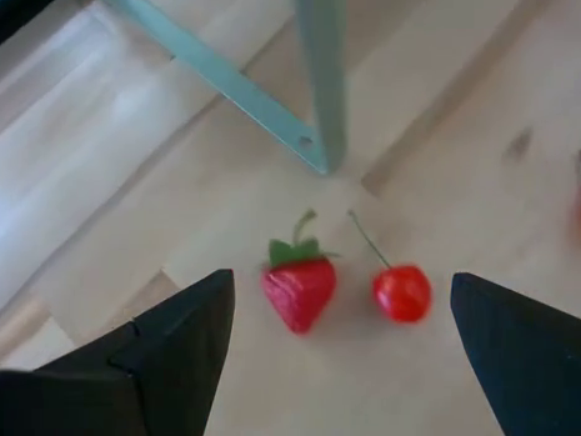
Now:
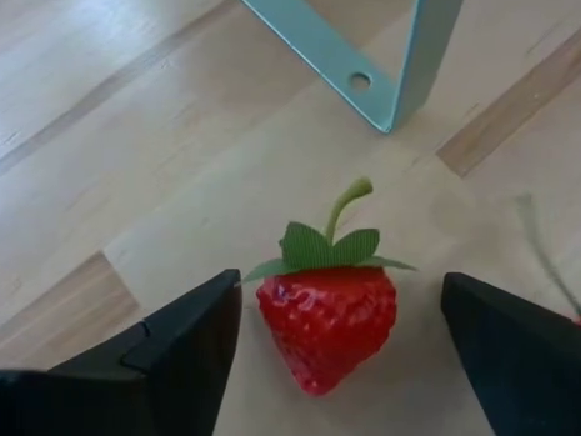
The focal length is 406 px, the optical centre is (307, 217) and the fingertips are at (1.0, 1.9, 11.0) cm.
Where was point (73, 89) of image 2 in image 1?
[125, 168]
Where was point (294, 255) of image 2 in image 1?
[275, 257]
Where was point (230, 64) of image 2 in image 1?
[224, 140]
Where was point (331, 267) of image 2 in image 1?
[296, 261]
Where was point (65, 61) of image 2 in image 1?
[116, 149]
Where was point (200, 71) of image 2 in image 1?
[206, 148]
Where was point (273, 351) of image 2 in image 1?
[273, 313]
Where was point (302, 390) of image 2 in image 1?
[292, 332]
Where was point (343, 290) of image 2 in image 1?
[303, 272]
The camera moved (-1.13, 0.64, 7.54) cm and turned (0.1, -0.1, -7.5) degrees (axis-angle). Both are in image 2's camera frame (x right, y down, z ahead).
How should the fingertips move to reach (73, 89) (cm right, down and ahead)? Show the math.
In image 1: (125, 168)
Lens distortion: small
Without the rotation = (125, 168) rotated by (-0.1, 0.1, 7.5) degrees = (134, 145)
Shift in x = 134 - 73 = 61 px
Pixels from centre = 134 - 307 = -173 px
Depth = (focal length · move right - pixels from centre · move ahead) / shift = (406 · (-1.13) - (-173) · 7.54) / 61 = (-458.78 - (-1304.42)) / 61 = 845.64 / 61 = 13.9 cm
Right of the camera ≈ -8.2 cm
Down from the camera ≈ -4.4 cm
Offset = (right, down, depth) - fingertips = (-8.2, -4.4, 13.9) - (1.0, 1.9, 11.0) = (-9.2, -6.3, 2.9) cm
If I closed now, would that point be between the fingertips? no
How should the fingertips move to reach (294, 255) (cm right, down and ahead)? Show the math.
In image 1: (275, 257)
Lens distortion: small
Without the rotation = (275, 257) rotated by (-0.1, 0.1, 7.5) degrees = (271, 253)
Shift in x = 271 - 294 = -23 px
Pixels from centre = 271 - 307 = -36 px
Depth = (focal length · move right - pixels from centre · move ahead) / shift = (406 · (-1.13) - (-36) · 7.54) / (-23) = (-458.78 - (-271.44)) / (-23) = -187.34 / (-23) = 8.1 cm
Right of the camera = (x - centre x) · depth / focal length = (294 - 307) · 8.1 / 406 = -0.3 cm
Down from the camera = (y - centre y) · depth / focal length = (255 - 217) · 8.1 / 406 = 0.8 cm
Offset = (right, down, depth) - fingertips = (-0.3, 0.8, 8.1) - (1.0, 1.9, 11.0) = (-1.3, -1.1, -2.9) cm
If I closed now, would that point be between the fingertips? no
